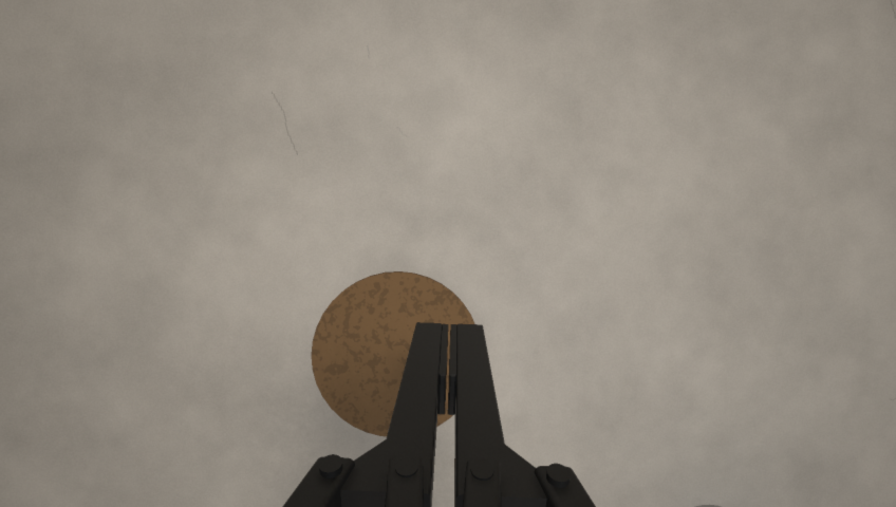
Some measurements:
From the fingertips, how far forward (along the gripper axis) is the coaster at column 377, row 343? (in centimetres) Number only.
=> 6.7
Please report the left/right offset of the coaster at column 377, row 343 from the gripper. (in centimetres)
=> left: 3.9
Tell me the up/down offset of the coaster at column 377, row 343 relative to the end effector's line of sight in the wrist image. (in centimetres)
=> down: 4.3
Sideways distance, fingertips to the spot at column 724, row 58? (in centimetres)
=> right: 14.4
What's the planar correction from the current tool axis to the spot at column 824, row 349? (in centimetres)
=> right: 21.4 / down: 5.6
